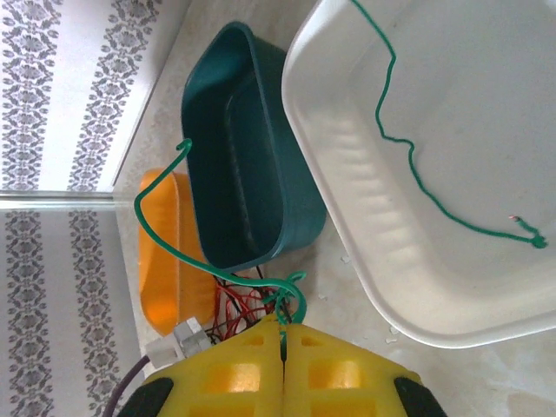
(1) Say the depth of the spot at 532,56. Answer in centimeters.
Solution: 19.9 cm.
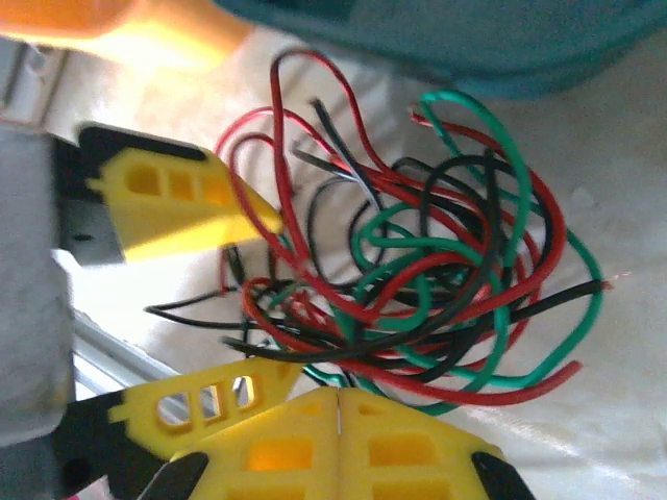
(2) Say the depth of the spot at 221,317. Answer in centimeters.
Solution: 22.3 cm.
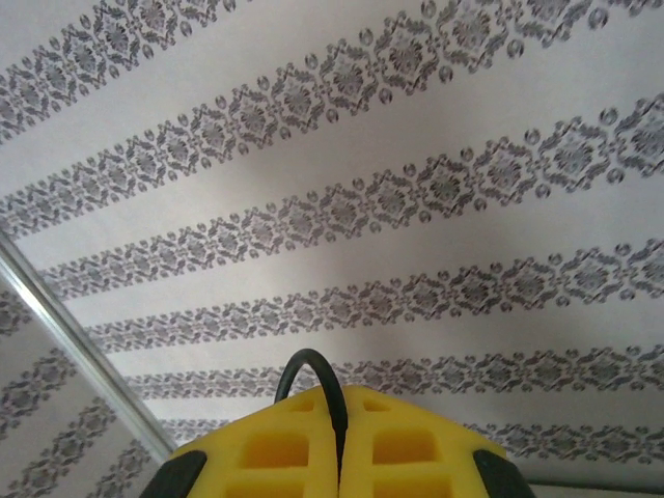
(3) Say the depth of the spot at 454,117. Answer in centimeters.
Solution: 38.8 cm.
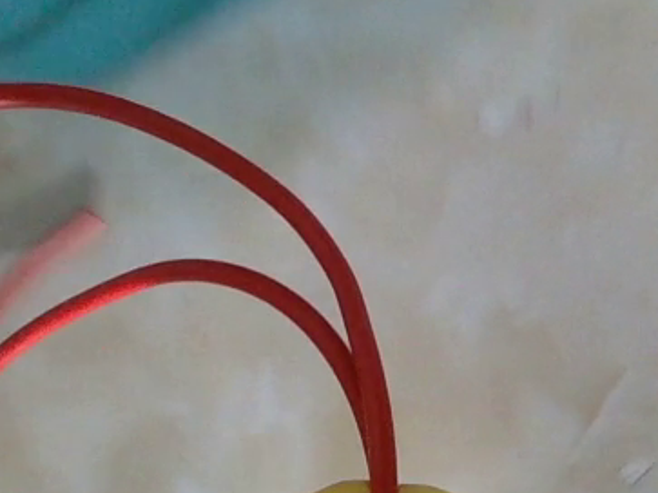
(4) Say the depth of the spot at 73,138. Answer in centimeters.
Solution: 17.3 cm.
